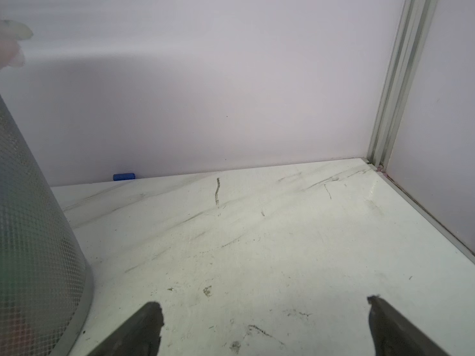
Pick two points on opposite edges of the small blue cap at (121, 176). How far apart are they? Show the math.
Real size ~ 4.1 cm
Endpoints: (112, 177), (135, 175)
Apparent size = sqrt((135 - 112)**2 + (177 - 175)**2) = 23 px
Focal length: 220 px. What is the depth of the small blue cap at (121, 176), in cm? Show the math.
Depth = focal length * real size / apparent size = 220 * 4.1 / 23 = 39.2 cm
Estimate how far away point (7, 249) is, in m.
0.13
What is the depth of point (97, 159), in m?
0.39
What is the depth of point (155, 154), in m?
0.40
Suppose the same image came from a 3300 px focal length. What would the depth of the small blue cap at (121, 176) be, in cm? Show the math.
Depth = focal length * real size / apparent size = 3300 * 4.1 / 23 = 588.3 cm
